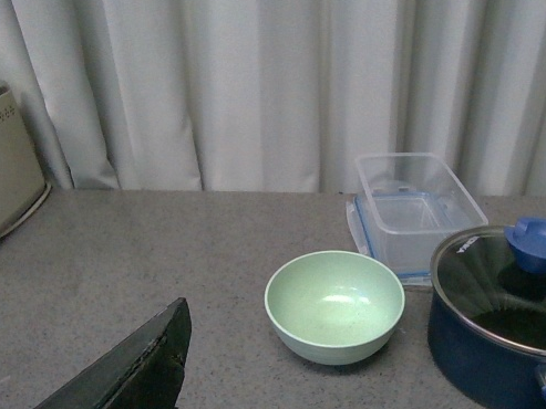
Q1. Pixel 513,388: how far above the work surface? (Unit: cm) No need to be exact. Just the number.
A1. 4

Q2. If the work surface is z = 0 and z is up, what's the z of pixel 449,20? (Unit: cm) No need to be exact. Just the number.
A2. 26

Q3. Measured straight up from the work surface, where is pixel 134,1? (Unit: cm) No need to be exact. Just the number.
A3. 29

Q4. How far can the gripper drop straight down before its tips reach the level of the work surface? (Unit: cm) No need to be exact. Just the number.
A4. 27

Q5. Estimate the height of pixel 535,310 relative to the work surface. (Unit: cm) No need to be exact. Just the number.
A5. 9

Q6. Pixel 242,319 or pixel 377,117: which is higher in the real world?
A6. pixel 377,117

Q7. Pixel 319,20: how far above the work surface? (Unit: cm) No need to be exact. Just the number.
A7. 26

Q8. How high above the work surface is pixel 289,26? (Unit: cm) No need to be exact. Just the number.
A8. 26

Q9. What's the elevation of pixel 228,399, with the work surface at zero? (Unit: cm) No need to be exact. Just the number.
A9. 0

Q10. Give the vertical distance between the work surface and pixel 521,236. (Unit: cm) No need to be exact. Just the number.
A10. 13

